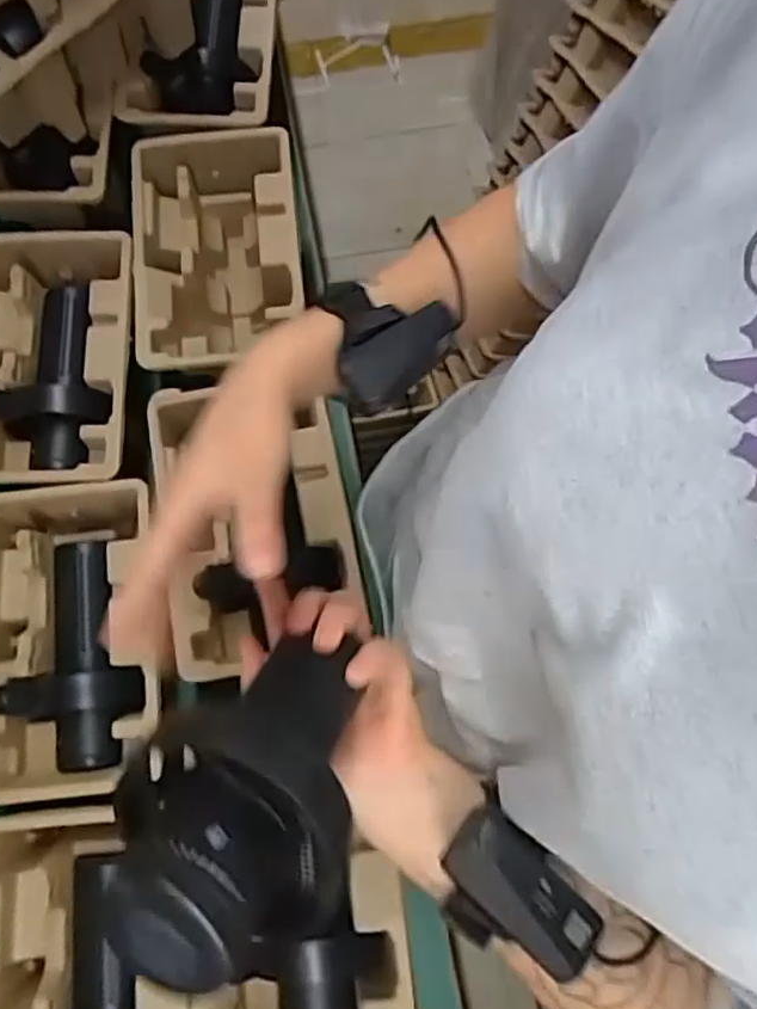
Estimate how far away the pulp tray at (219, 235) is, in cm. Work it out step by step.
Edges: (217, 131), (217, 371)
True size ≈ 22.6 cm
Apparent size = 371 − 131 = 240 px
Focal length ≈ 700 px
Depth = focal length × true size / apparent size = 700 × 22.6 / 240 = 65.9 cm
